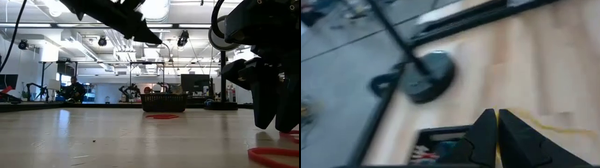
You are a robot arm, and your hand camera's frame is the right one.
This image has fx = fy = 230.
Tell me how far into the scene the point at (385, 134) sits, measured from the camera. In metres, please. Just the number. 0.452
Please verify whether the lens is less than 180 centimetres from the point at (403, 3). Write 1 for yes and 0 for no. 0
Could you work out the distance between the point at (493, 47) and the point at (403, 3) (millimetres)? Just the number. 3582
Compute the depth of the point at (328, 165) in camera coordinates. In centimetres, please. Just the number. 194.0
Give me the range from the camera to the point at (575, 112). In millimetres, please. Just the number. 278
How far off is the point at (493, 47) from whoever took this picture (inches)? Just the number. 17.9
